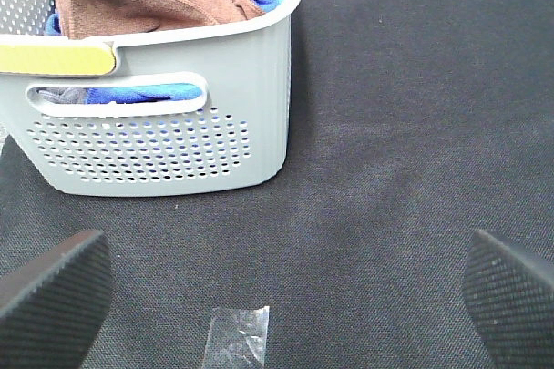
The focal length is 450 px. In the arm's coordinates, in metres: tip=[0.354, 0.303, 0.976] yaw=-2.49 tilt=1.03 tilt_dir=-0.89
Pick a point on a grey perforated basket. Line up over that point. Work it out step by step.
Grey perforated basket: pixel (155, 143)
Going straight down, the gripper lands: below the image
Offset right in the image ≈ -0.111 m
Offset up in the image ≈ 0.173 m
Image right, in the arm's axes = (cos(yaw), sin(yaw)) = (cos(-2.49), sin(-2.49)) = (-0.795, -0.606)
Image up, in the arm's axes = (-sin(yaw), cos(yaw)) = (0.606, -0.795)
Move = offset right · image right + offset up · image up = -0.111 · (-0.795, -0.606) + 0.173 · (0.606, -0.795) = (0.193, -0.070) m
Target = tip + move = (0.354, 0.303) + (0.193, -0.070) = (0.547, 0.233) m
Distance to move = √(0.193² + (-0.070)²) = 0.205 m
Lined up already (within 0.02 m)? 0.205 ≥ 0.02, so no
